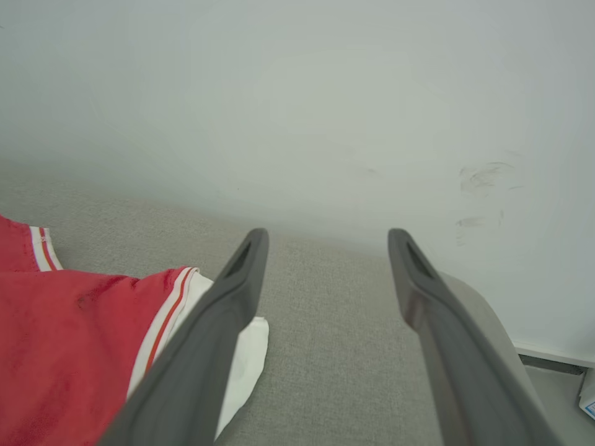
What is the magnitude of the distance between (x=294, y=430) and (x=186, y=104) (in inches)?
19.10

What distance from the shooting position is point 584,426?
0.62 metres

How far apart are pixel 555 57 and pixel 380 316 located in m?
0.44

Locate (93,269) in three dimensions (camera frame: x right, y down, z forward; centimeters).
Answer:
(-20.2, 4.6, 31.5)

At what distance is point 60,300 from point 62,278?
2.5cm

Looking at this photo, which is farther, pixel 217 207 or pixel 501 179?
pixel 217 207

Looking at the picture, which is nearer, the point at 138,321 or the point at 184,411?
the point at 184,411

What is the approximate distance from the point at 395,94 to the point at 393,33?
0.268ft

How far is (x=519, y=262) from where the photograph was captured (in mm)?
568

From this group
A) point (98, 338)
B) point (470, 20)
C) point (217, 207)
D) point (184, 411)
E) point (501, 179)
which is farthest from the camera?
point (217, 207)

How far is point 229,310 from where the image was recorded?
0.256ft

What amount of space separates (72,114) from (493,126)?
2.329 feet

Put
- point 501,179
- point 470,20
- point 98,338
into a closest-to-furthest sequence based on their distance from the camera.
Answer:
point 98,338 → point 470,20 → point 501,179

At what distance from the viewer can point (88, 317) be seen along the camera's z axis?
0.25 m

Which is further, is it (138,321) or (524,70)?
(524,70)

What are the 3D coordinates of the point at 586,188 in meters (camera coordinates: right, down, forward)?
(0.502, -0.061, 0.468)

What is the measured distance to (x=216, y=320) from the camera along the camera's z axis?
0.07 metres

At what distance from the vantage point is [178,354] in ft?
0.21

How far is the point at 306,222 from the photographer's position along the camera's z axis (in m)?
0.59

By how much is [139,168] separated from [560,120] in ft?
2.37

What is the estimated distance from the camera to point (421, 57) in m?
0.41

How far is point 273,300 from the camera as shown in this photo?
32.7 centimetres

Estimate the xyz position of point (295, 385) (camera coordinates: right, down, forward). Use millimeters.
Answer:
(-2, 139, 258)
